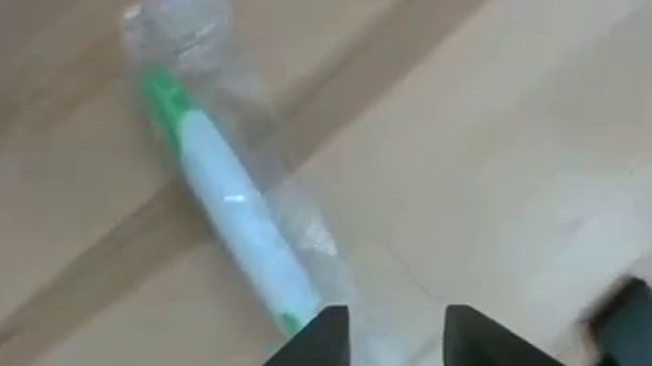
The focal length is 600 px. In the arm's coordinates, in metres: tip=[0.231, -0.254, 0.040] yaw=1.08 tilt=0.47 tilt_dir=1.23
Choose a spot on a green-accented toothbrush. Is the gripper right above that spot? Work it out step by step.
Green-accented toothbrush: pixel (240, 212)
Where the gripper would land: (301, 252)
Offset right in the image ≈ -0.018 m
Offset up in the image ≈ 0.014 m
Image right, in the arm's axes = (cos(yaw), sin(yaw)) = (cos(1.08), sin(1.08)) = (0.471, 0.882)
Image up, in the arm's axes = (-sin(yaw), cos(yaw)) = (-0.882, 0.471)
Move = offset right * image right + offset up * image up = -0.018 * (0.471, 0.882) + 0.014 * (-0.882, 0.471) = (-0.021, -0.009) m
New position = tip + move = (0.231, -0.254) + (-0.021, -0.009) = (0.210, -0.263) m
Length of the move = sqrt((-0.021)^2 + (-0.009)^2) = 0.023 m
Lined up (within 0.02 m)? 0.023 >= 0.02, so no
